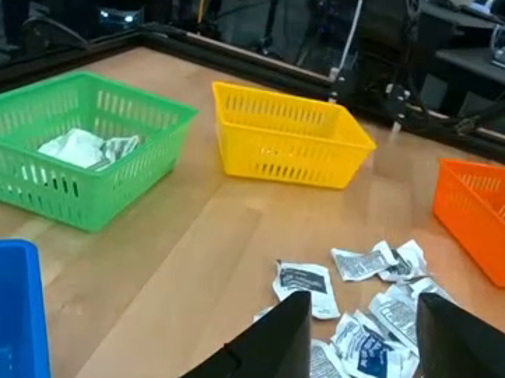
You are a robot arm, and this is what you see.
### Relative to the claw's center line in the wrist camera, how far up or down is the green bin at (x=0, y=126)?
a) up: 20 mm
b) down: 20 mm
a) up: 20 mm

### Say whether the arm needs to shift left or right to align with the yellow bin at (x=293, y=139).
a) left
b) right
a) left

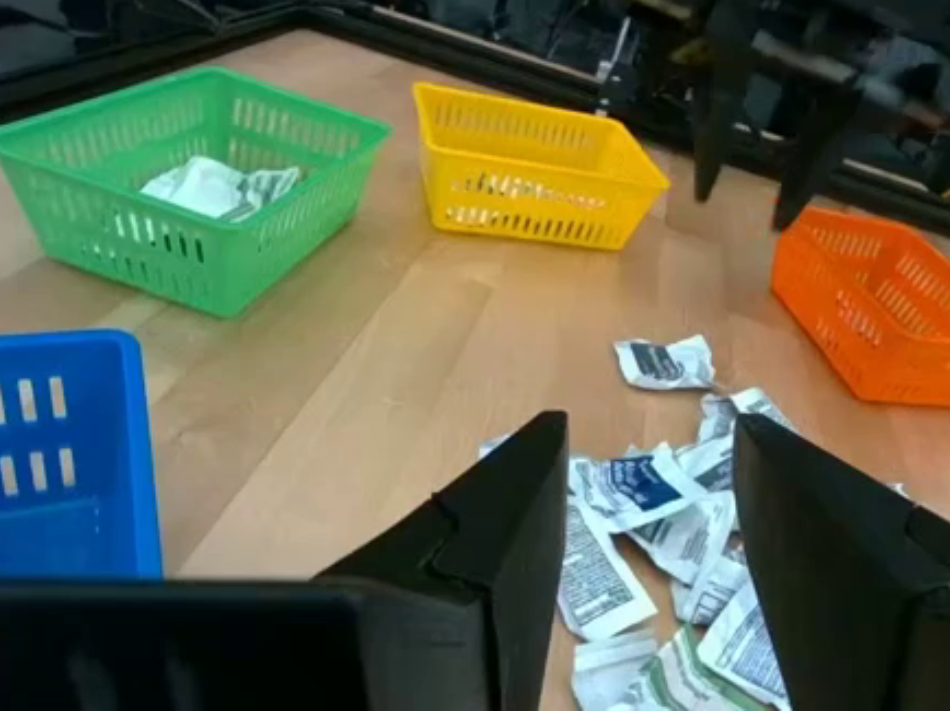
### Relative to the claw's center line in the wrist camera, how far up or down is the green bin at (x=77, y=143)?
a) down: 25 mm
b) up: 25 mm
b) up: 25 mm

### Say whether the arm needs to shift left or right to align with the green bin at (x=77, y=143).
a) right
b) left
b) left

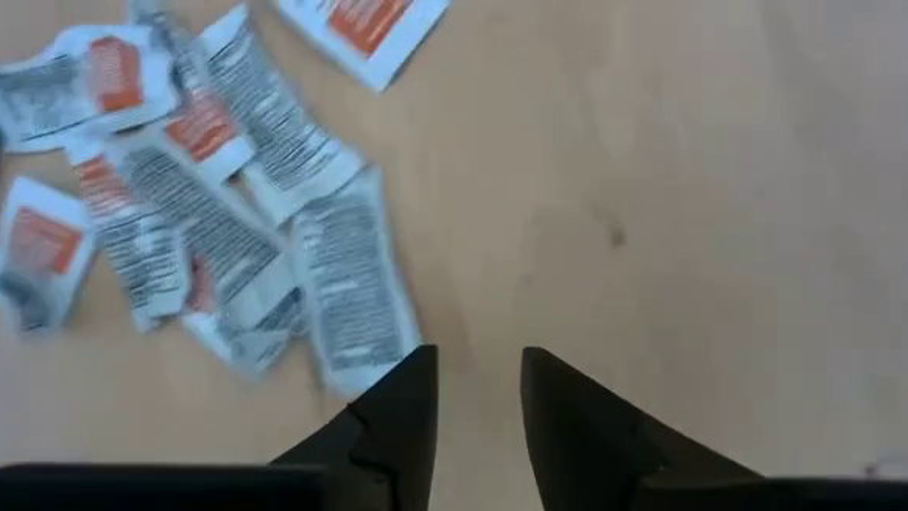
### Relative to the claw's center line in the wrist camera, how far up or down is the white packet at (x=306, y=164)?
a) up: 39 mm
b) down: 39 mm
a) up: 39 mm

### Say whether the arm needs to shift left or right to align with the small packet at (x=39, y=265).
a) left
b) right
a) left

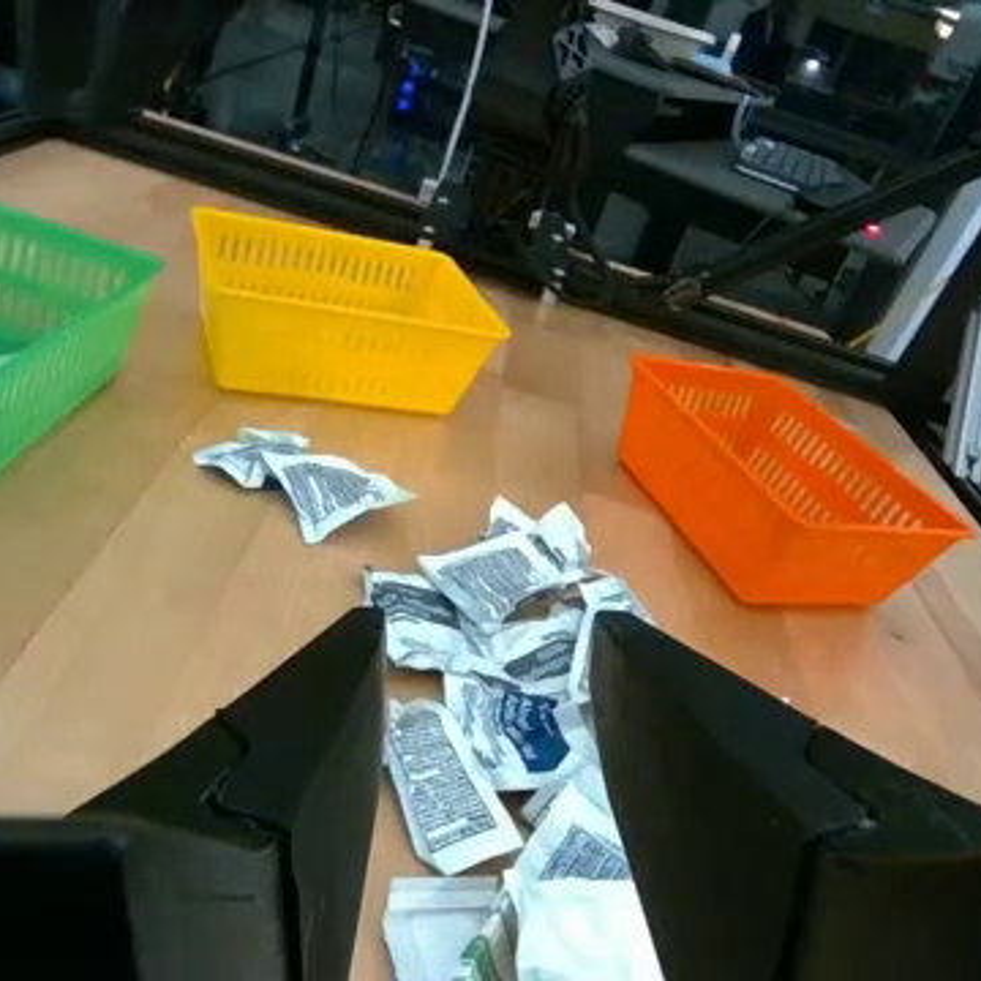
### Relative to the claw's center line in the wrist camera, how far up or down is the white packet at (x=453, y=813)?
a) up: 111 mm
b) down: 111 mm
b) down: 111 mm

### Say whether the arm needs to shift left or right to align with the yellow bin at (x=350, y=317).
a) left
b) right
a) left

